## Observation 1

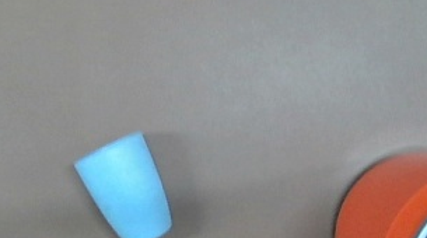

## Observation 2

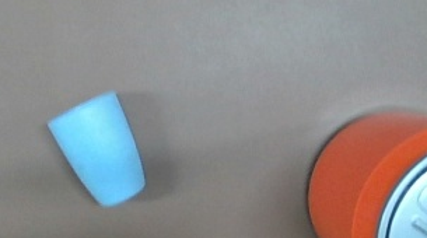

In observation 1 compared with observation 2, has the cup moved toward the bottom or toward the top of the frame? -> toward the bottom
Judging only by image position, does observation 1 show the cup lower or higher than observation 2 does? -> lower
